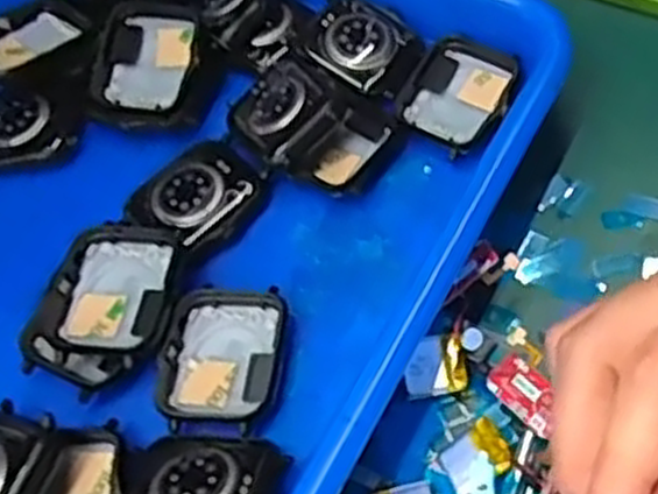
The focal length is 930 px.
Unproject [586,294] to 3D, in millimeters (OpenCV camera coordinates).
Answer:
(89, 17, 314)

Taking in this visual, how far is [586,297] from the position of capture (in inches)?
12.35

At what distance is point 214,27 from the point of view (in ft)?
1.205

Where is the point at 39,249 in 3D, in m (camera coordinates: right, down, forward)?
(-0.097, 0.000, 0.360)

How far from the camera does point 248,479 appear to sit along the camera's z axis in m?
0.283

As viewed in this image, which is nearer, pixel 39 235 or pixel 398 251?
pixel 398 251

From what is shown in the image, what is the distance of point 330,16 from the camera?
358 millimetres

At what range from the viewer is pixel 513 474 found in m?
0.280

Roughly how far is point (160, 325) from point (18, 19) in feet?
0.515

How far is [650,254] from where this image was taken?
0.313 meters

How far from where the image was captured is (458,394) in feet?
0.996

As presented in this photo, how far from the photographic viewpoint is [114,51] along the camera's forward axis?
371 millimetres

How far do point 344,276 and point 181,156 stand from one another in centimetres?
7.7

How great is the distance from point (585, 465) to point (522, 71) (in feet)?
0.568

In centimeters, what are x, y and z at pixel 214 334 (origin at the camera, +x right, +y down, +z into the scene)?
(-3.4, 2.8, 31.9)

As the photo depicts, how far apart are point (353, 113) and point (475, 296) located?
8.4 cm

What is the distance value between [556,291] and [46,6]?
23.2cm

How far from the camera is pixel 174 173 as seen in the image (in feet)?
1.129

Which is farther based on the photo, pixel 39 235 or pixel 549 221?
pixel 39 235

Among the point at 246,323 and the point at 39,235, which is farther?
the point at 39,235

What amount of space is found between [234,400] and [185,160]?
91 mm
